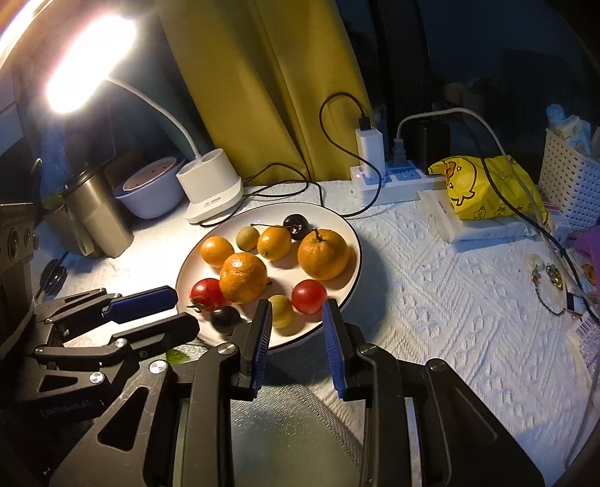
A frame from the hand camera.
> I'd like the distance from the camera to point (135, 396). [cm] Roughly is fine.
roughly 5 centimeters
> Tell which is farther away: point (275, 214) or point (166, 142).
point (166, 142)
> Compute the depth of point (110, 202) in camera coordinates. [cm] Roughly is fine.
roughly 29 centimeters
